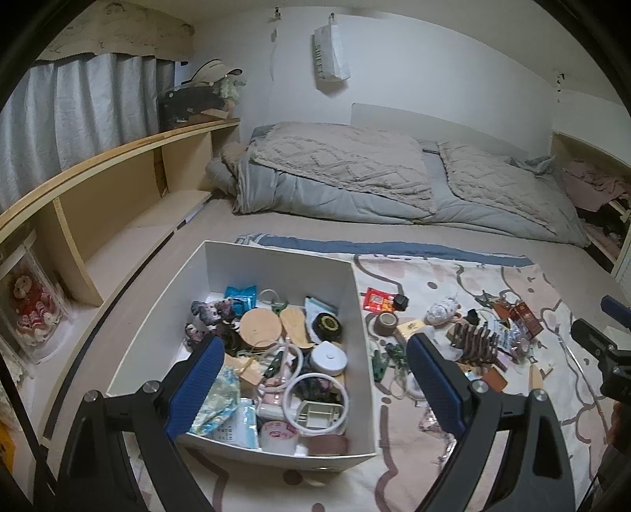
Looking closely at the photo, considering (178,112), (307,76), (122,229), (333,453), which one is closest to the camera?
(333,453)

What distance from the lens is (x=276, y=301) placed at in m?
0.446

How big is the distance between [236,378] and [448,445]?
298 millimetres

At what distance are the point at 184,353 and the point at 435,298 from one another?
0.497 meters

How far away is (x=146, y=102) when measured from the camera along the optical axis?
0.645m

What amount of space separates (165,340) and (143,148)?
474mm

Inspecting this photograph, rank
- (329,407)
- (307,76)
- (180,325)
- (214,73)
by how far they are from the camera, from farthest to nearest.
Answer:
1. (307,76)
2. (214,73)
3. (180,325)
4. (329,407)

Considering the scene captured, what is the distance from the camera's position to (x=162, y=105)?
2.433 ft

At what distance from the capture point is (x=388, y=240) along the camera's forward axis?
2.322 ft

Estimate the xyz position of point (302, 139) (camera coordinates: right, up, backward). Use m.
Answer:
(-0.039, 0.480, -0.797)

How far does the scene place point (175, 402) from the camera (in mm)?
65

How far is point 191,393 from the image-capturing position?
7.8cm

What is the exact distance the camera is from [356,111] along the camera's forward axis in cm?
96.5

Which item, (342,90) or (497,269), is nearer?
(497,269)

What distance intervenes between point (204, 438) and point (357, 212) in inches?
29.84

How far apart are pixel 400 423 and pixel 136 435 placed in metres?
0.325

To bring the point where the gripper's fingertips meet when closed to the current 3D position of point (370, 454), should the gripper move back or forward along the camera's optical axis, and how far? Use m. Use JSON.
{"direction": "forward", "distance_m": 0.027}

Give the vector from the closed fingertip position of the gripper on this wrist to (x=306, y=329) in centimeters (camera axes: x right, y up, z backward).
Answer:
(-1.1, -6.1, -25.3)

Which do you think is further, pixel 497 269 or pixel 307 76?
pixel 307 76

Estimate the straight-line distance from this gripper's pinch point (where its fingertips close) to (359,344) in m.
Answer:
0.178

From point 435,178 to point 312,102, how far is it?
66.8cm

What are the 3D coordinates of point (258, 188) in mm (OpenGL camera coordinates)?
(-175, 263, -737)

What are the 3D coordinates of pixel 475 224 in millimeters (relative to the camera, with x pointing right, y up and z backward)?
(650, 184, -800)

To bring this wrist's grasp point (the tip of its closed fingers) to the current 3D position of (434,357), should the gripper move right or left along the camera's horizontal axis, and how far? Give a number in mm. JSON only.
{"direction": "right", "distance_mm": 50}

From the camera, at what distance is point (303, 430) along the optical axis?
0.773 ft

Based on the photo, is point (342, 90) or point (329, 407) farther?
point (342, 90)

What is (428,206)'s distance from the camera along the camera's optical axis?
790 mm
